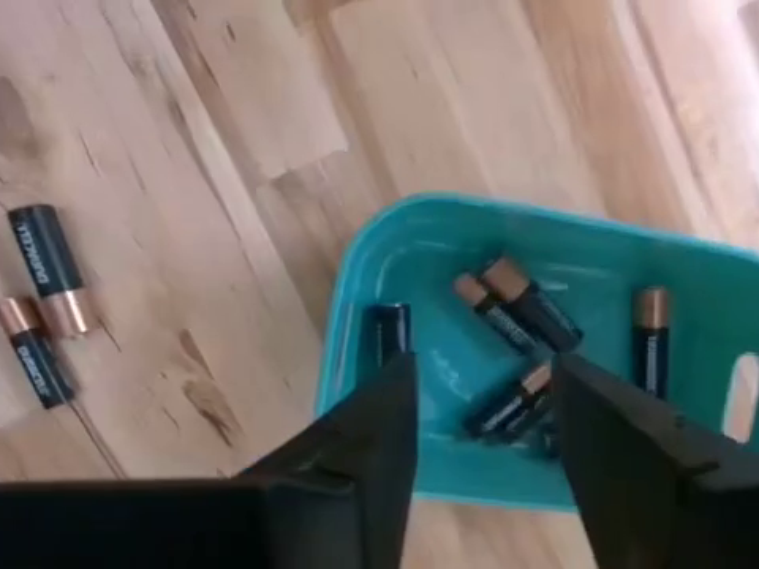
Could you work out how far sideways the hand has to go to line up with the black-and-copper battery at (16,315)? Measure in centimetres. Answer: It comes to 16.8 cm left.
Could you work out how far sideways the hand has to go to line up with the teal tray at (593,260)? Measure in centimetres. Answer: It comes to 4.9 cm right.
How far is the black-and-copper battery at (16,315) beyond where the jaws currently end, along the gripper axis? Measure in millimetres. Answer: The black-and-copper battery at (16,315) is 74 mm ahead.
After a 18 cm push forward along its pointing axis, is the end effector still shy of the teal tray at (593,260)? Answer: No.
